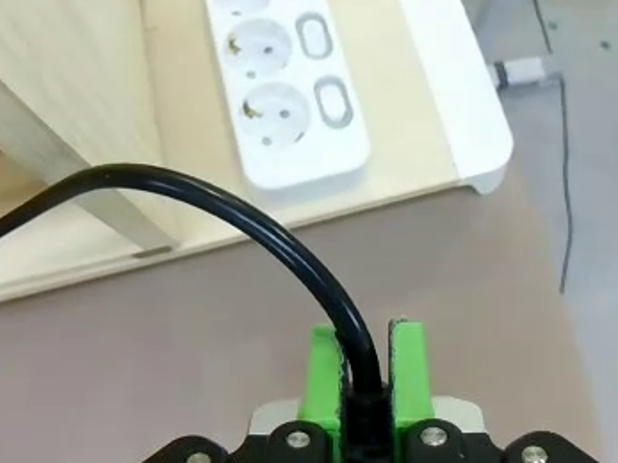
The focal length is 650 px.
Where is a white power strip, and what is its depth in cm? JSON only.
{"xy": [278, 77], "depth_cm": 34.7}
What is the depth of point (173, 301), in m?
0.399
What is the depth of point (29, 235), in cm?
33.6
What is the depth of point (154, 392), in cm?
38.3
